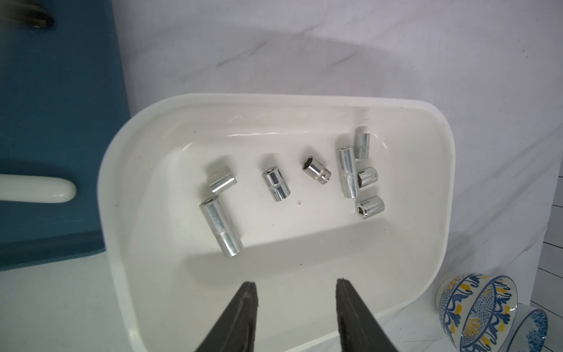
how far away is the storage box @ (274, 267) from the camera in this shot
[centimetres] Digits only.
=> 19.6
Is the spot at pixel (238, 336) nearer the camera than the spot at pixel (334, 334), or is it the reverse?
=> spot at pixel (238, 336)
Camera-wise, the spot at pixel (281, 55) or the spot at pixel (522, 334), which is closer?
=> spot at pixel (281, 55)
